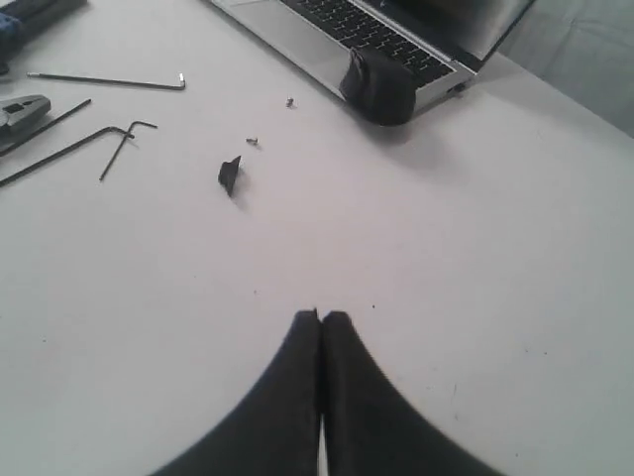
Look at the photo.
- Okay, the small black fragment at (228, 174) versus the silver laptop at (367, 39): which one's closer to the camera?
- It's the small black fragment.
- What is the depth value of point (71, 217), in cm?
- Around 28.4 centimeters.
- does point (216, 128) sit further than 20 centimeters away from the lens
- yes
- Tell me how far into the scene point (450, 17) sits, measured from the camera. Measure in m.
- Looks like 0.598 meters.
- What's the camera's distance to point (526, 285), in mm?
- Approximately 372 millimeters.
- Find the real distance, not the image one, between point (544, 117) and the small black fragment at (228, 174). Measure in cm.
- It's about 43.5 centimeters.
